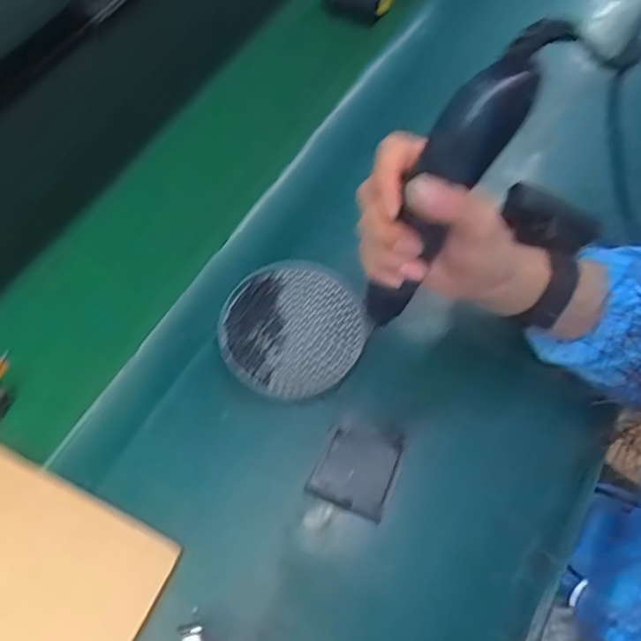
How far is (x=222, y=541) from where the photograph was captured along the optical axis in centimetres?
42.5

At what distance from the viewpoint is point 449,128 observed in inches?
12.51

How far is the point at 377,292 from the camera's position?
39.2cm

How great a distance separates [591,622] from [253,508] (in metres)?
0.244

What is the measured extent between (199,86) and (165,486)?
1.132m

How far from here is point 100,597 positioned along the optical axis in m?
0.405

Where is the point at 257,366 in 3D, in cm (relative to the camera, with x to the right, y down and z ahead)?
(-4.9, 3.6, 46.0)

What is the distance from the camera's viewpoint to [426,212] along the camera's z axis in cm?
32.3

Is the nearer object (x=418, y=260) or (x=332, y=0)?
(x=418, y=260)

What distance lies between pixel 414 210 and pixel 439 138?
0.138ft

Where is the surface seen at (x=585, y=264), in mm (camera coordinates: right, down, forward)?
(185, -39, 412)

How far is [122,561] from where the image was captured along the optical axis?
0.410 m

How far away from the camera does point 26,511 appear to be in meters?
0.420

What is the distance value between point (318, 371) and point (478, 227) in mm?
182

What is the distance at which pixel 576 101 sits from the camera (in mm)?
363

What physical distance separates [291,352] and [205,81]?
1.049 meters

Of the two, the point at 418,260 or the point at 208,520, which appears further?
the point at 208,520

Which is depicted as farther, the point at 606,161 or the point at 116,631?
the point at 606,161

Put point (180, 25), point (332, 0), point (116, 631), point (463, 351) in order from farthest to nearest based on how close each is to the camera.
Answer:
point (180, 25) > point (332, 0) > point (463, 351) > point (116, 631)

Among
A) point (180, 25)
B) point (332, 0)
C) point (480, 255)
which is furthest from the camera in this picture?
point (180, 25)

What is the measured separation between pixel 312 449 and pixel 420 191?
0.735 ft

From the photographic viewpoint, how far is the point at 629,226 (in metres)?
0.575

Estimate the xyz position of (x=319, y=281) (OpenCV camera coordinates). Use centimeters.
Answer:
(-0.1, -3.3, 49.3)
